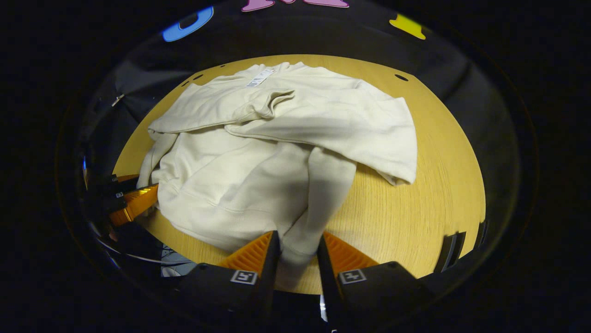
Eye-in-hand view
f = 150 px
> Depth to pixel (186, 140), please.
About 0.22 m from the camera.
> Range to pixel (185, 122)?
Somewhere near 0.24 m.
> How far away from the viewer does pixel (216, 223) sit?
Approximately 0.14 m.
> How distant is pixel (185, 122) from pixel (291, 109)?
Just about 0.24 m.
> Pixel (369, 178) and pixel (291, 109): which one is nearer to the camera?
Pixel (369, 178) is nearer the lens.
> Find the difference in distance from the camera, pixel (315, 85) versus pixel (418, 190).
Looks like 0.13 m.
> Could you work out the distance between pixel (418, 190) and pixel (216, 223)?
Close to 0.26 m.
